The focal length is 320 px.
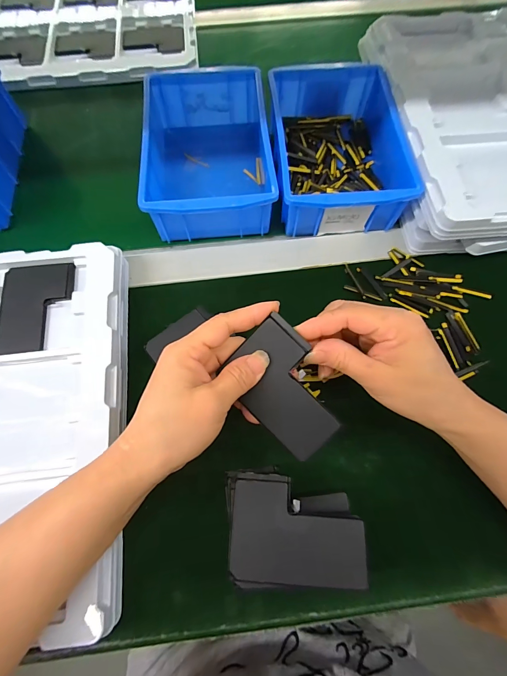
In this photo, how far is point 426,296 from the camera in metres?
0.329

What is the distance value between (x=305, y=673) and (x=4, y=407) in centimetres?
31.3

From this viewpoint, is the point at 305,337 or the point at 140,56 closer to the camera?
the point at 305,337

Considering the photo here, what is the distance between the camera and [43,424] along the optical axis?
27.3 centimetres

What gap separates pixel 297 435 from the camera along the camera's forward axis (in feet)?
0.755

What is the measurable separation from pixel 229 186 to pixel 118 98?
0.805 ft

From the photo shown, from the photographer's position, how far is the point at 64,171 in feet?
1.427

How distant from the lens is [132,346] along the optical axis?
31.9 cm

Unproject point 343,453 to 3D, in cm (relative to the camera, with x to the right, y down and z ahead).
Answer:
(7.9, 10.1, 28.2)

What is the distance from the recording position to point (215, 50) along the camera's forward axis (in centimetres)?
49.0

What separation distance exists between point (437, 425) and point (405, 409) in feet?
0.080

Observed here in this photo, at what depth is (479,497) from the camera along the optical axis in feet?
0.834

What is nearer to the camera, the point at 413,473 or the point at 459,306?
the point at 413,473

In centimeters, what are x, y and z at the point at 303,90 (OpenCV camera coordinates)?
(6.0, -30.0, 39.2)

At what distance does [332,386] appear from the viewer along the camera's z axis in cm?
30.0

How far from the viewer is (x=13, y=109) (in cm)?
40.0

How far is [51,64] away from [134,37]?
0.421 ft

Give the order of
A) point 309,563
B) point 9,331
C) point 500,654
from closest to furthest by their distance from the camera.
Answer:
1. point 309,563
2. point 9,331
3. point 500,654

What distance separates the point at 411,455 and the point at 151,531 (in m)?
0.223

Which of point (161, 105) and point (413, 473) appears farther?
point (161, 105)

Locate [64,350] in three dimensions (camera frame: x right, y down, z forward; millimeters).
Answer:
(-170, 11, 291)

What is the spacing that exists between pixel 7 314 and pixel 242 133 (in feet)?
1.131

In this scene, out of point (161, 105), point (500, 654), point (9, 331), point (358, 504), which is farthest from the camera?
point (500, 654)
